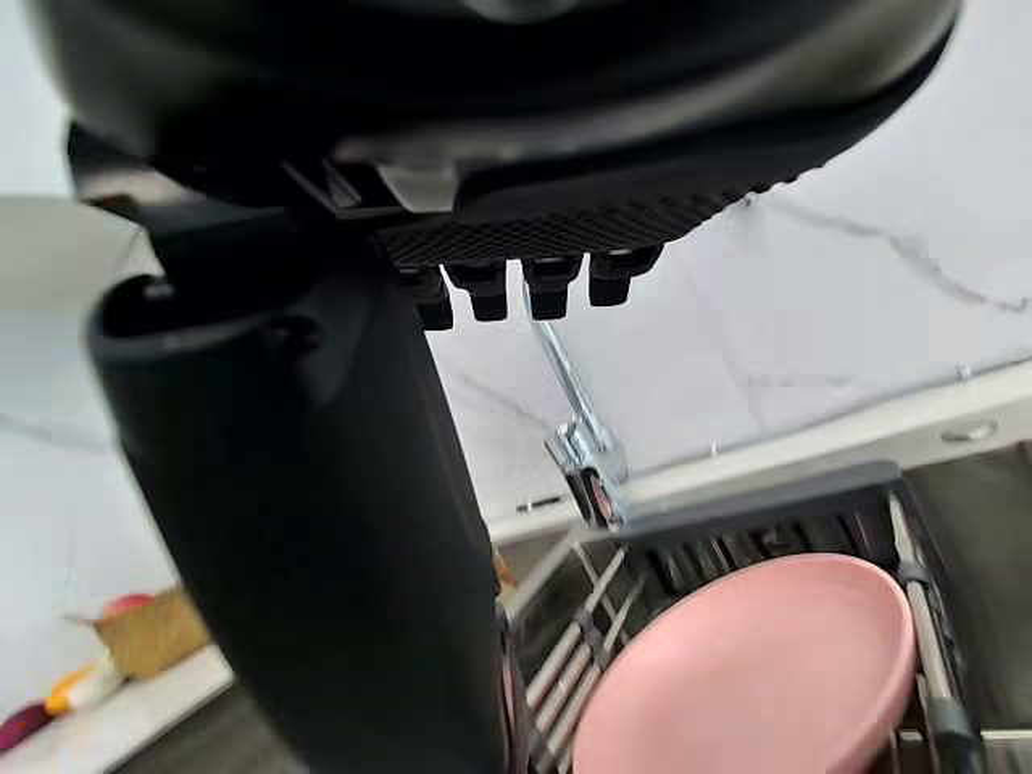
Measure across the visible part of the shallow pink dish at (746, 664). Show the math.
Actual size ≈ 17.6 cm
Opposite edges: (613, 664), (913, 664)
Apparent size = 913 - 613 = 300 px
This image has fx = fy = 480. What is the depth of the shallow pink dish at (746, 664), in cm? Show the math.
Depth = focal length × actual size / apparent size = 480 × 17.6 / 300 = 28.2 cm
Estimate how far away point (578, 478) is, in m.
0.42
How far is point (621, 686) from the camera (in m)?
0.32
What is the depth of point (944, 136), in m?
0.35
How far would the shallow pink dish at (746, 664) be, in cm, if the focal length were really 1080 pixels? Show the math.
Depth = focal length × actual size / apparent size = 1080 × 17.6 / 300 = 63.4 cm
